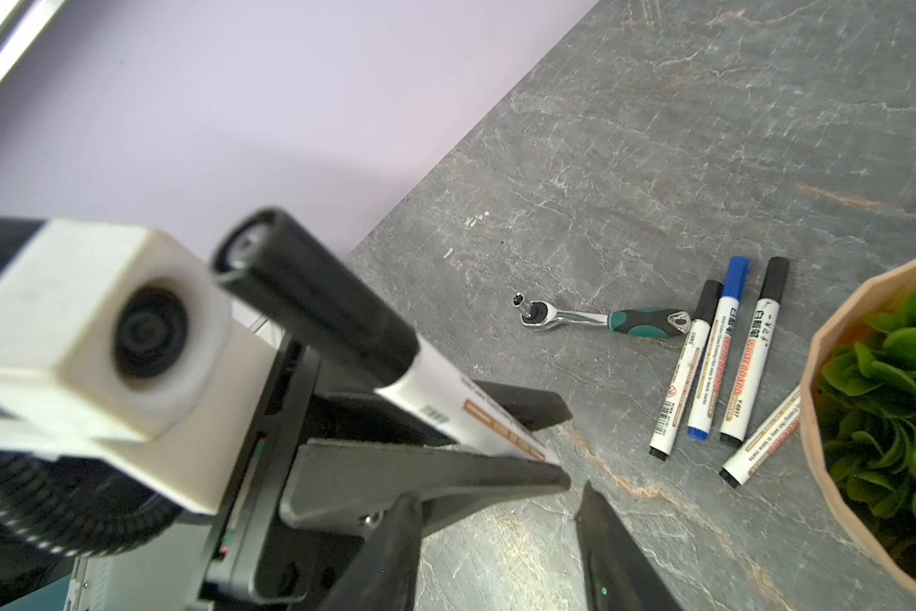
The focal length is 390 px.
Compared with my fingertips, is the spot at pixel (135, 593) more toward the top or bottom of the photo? The spot at pixel (135, 593) is nearer the bottom of the photo than the fingertips.
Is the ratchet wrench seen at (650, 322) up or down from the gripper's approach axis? It's down in the gripper's frame.
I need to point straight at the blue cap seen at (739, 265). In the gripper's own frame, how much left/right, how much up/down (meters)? You'd move 0.193 meters right and 0.031 meters down.
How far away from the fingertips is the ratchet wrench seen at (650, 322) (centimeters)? Distance is 25.5 centimeters.
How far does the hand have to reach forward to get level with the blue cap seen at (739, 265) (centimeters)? It's 21.9 centimeters.
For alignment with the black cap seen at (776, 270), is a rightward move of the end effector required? yes
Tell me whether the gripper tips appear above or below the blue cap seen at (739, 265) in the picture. The gripper tips appear below the blue cap seen at (739, 265) in the picture.
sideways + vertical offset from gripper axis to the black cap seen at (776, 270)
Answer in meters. Go 0.213 meters right and 0.029 meters down.
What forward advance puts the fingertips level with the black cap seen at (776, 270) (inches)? Still 8.0 inches.
